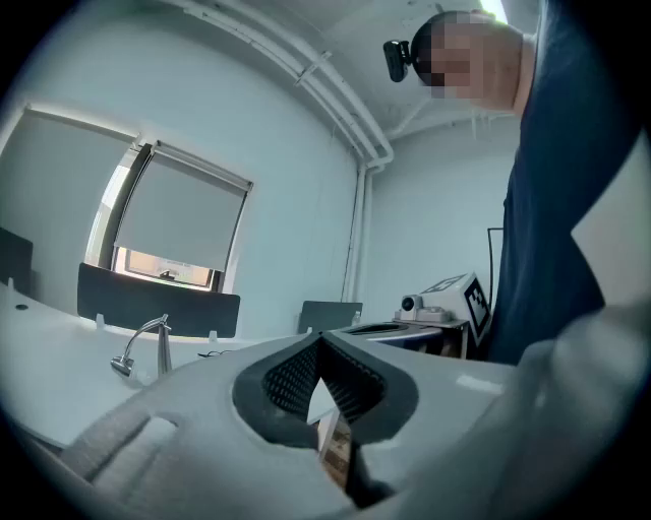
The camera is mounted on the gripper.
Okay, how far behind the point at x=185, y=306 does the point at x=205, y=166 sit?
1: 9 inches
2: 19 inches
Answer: 1
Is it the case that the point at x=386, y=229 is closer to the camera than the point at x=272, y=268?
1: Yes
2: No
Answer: 2
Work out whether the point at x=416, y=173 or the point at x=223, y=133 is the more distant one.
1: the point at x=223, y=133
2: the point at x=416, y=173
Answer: 2
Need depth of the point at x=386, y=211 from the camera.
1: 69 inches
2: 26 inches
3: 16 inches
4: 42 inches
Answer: 1
